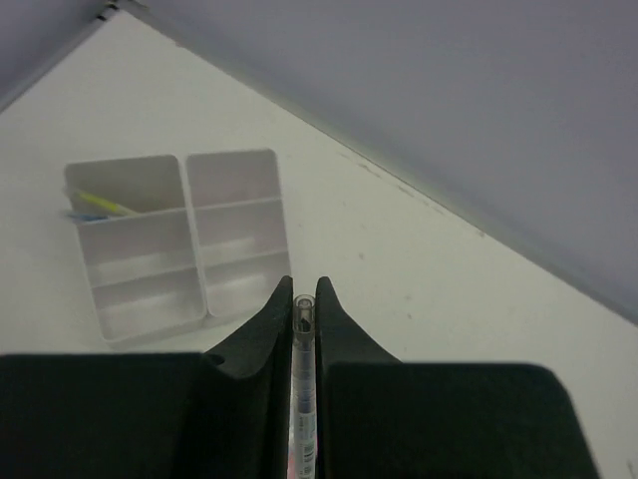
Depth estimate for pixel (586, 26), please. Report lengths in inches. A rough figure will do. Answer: Around 16 inches
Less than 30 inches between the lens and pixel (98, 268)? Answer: Yes
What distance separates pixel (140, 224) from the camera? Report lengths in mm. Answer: Around 353 millimetres
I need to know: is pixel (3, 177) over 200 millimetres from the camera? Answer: Yes
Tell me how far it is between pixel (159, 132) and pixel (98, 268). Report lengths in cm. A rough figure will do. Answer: Around 24 centimetres
